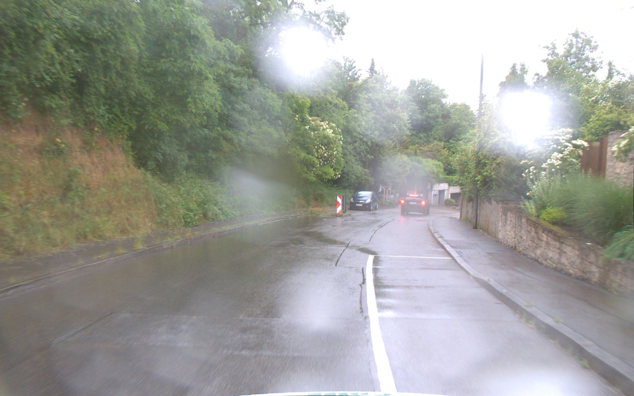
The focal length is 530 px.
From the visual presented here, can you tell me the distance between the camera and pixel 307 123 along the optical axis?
3358 centimetres

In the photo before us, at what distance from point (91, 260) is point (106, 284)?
13.0 ft

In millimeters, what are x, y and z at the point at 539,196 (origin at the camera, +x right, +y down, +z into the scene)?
(5306, 34, 13027)

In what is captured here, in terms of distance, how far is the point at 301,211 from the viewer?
29.9m

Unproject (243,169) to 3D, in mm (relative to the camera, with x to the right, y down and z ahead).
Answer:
(-4356, -1331, 29545)

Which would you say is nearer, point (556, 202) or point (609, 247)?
point (609, 247)

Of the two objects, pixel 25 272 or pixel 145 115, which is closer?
pixel 25 272

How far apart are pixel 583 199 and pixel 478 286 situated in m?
2.75

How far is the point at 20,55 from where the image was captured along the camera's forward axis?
36.3 ft

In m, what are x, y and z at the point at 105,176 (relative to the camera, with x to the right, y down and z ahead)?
(-6.11, -0.50, 15.00)

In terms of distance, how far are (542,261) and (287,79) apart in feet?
87.8

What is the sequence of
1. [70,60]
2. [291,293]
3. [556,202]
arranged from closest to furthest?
1. [291,293]
2. [556,202]
3. [70,60]

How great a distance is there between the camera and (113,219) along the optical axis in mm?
13710

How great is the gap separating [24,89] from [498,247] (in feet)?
39.5

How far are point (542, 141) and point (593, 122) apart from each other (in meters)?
2.17

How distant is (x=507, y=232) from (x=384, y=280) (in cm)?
646

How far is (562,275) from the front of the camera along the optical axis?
977 cm

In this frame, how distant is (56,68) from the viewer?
41.5 ft

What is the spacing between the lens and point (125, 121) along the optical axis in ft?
54.8

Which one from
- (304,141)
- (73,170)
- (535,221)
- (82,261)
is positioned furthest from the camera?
(304,141)

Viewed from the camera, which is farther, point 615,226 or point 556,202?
point 556,202

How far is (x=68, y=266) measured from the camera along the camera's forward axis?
9.50 metres

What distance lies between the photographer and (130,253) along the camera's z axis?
11.4 metres
